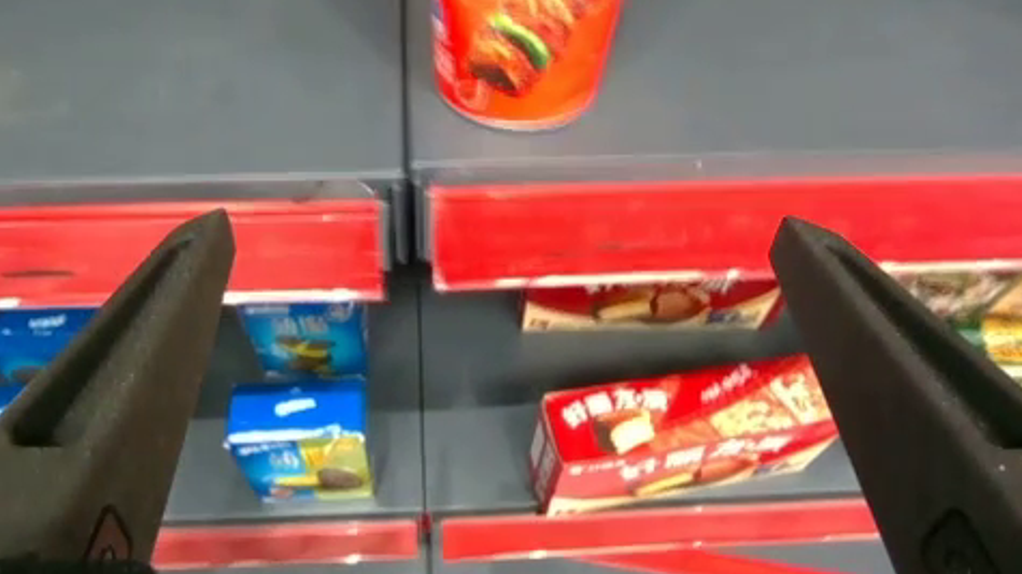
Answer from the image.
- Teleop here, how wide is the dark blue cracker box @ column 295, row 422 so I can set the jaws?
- 9.6 centimetres
